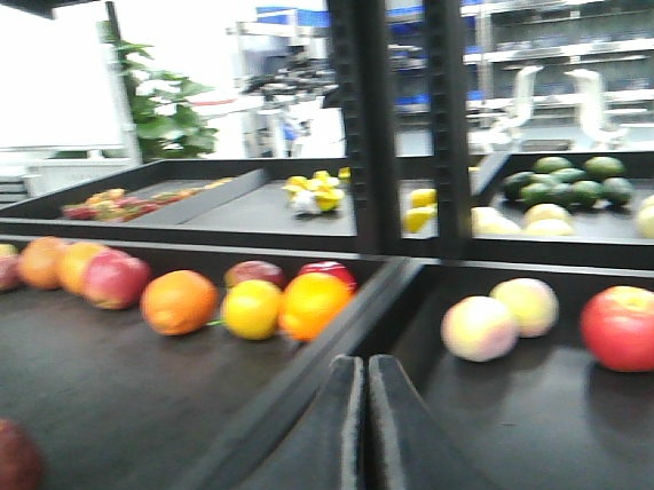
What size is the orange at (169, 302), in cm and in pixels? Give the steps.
Actual span ≈ 10.5 cm
Edges: (140, 302), (217, 302)
Apparent span = 217 − 140 = 77 px
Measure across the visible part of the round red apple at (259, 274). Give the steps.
Actual span ≈ 9.1 cm
Edges: (225, 273), (284, 275)
Apparent span = √((284 − 225)² + (275 − 273)²) = 59 px
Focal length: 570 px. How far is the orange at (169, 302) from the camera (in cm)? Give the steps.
Depth = focal length × actual span / apparent span = 570 × 10.5 / 77 = 77.7 cm
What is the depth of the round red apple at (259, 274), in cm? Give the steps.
Depth = focal length × actual span / apparent span = 570 × 9.1 / 59 = 87.9 cm
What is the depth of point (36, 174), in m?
2.12
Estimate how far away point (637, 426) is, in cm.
55.1
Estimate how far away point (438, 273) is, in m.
0.82
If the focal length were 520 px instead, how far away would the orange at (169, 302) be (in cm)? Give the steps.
Depth = focal length × actual span / apparent span = 520 × 10.5 / 77 = 70.9 cm
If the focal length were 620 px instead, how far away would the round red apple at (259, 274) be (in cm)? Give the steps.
Depth = focal length × actual span / apparent span = 620 × 9.1 / 59 = 95.6 cm
